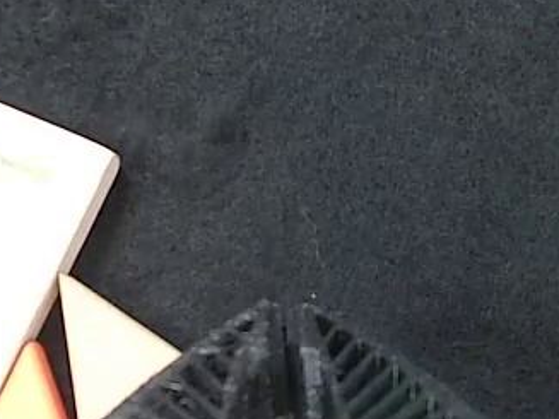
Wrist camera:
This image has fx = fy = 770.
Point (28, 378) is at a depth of 15.9 cm.
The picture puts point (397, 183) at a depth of 17.7 cm.
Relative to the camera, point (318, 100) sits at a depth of 18.0 cm.
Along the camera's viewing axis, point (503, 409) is 16.7 cm out.
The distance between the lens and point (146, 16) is 18.2 cm.
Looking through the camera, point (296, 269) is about 17.2 cm away.
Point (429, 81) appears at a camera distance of 18.2 cm.
